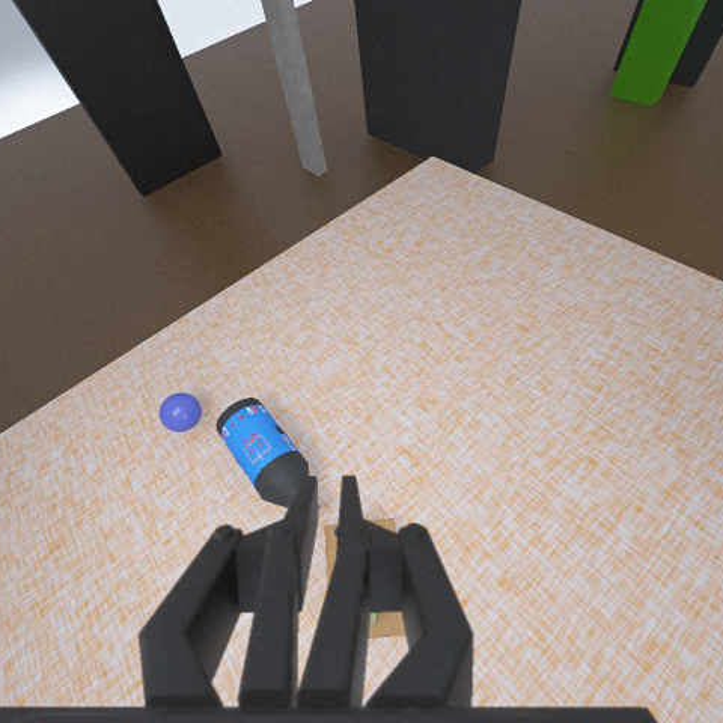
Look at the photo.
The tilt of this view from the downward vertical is 34 degrees.
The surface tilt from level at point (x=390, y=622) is 0 degrees.
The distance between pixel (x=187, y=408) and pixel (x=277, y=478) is 7.2in.
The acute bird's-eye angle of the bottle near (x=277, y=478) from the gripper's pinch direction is 51 degrees.
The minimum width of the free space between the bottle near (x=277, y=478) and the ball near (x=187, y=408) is 2.0in.
